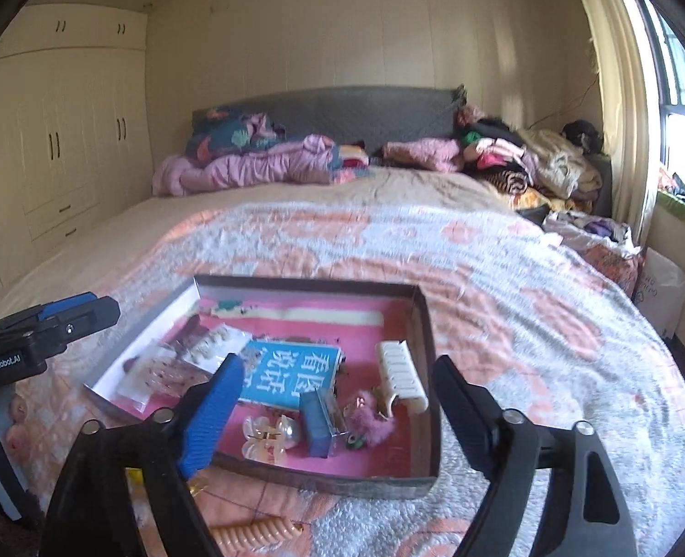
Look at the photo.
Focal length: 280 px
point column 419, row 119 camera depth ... 1.708 m
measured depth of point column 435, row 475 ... 0.122 m
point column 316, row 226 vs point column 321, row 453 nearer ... point column 321, row 453
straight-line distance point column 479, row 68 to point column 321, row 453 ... 2.546 m
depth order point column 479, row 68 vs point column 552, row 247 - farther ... point column 479, row 68
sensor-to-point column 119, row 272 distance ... 0.473 m
